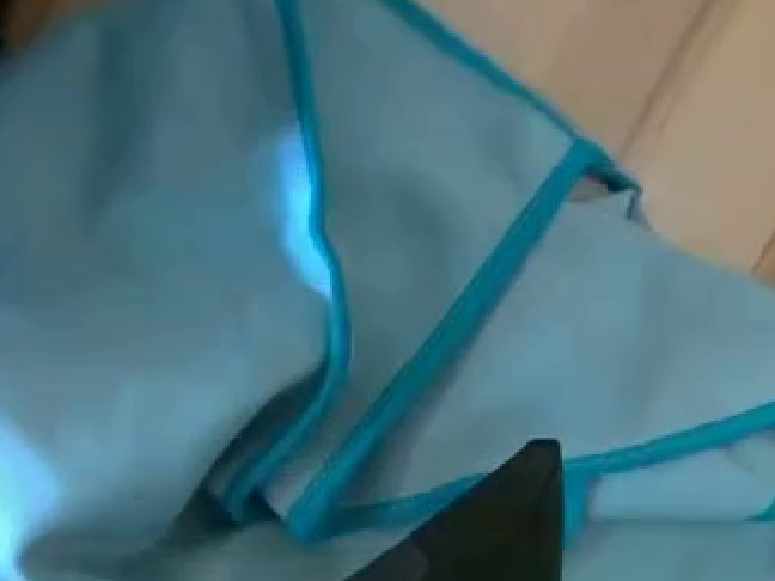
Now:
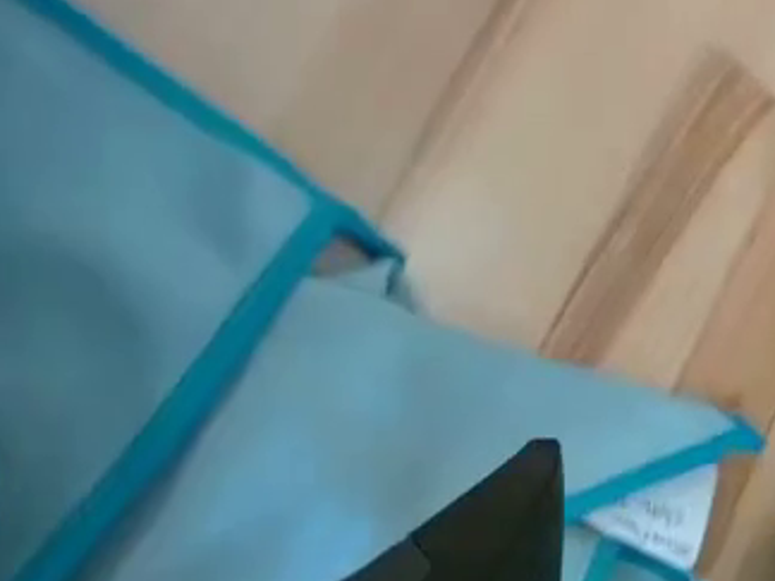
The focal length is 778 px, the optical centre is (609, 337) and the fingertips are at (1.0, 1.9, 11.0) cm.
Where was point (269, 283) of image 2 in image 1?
[538, 205]
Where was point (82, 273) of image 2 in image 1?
[409, 195]
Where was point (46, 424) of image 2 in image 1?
[384, 306]
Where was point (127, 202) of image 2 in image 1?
[439, 141]
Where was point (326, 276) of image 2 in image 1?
[580, 201]
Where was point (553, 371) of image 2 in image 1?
[761, 295]
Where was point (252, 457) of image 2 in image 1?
[523, 344]
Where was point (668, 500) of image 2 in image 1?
out of view
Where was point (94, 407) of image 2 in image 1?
[415, 296]
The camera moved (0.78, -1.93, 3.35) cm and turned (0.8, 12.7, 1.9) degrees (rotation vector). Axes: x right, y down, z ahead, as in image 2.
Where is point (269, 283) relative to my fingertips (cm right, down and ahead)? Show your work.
In image 1: (538, 205)
Lens distortion: small
With the camera's turn undone = (538, 205) rotated by (-0.8, -12.7, -1.9) degrees = (353, 216)
Parallax in x = 353 - 269 = 84 px
Pixels from centre = 353 - 609 = -256 px
Depth = (focal length × move right - pixels from centre × move ahead) / parallax = (778 × 0.78 - (-256) × 3.35) / 84 = (606.84 - (-857.6)) / 84 = 1464.44 / 84 = 17.4 cm
Right of the camera = (x - centre x) × depth / focal length = (269 - 609) × 17.4 / 778 = -7.6 cm
Down from the camera = (y - centre y) × depth / focal length = (283 - 337) × 17.4 / 778 = -1.2 cm
Offset = (right, down, depth) - fingertips = (-7.6, -1.2, 17.4) - (1.0, 1.9, 11.0) = (-8.6, -3.1, 6.4) cm
Would the fingertips close on that exact spot? no
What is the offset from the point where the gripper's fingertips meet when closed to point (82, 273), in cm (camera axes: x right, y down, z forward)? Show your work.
In image 1: (409, 195)
Lens distortion: small
With the camera's turn undone = (409, 195) rotated by (-0.8, -12.7, -1.9) degrees = (206, 204)
Parallax in x = 206 - 82 = 124 px
Pixels from centre = 206 - 609 = -403 px
Depth = (focal length × move right - pixels from centre × move ahead) / parallax = (778 × 0.78 - (-403) × 3.35) / 124 = (606.84 - (-1350.05)) / 124 = 1956.89 / 124 = 15.8 cm
Right of the camera = (x - centre x) × depth / focal length = (82 - 609) × 15.8 / 778 = -10.7 cm
Down from the camera = (y - centre y) × depth / focal length = (273 - 337) × 15.8 / 778 = -1.3 cm
Offset = (right, down, depth) - fingertips = (-10.7, -1.3, 15.8) - (1.0, 1.9, 11.0) = (-11.7, -3.2, 4.8) cm
Would the fingertips close on that exact spot? no
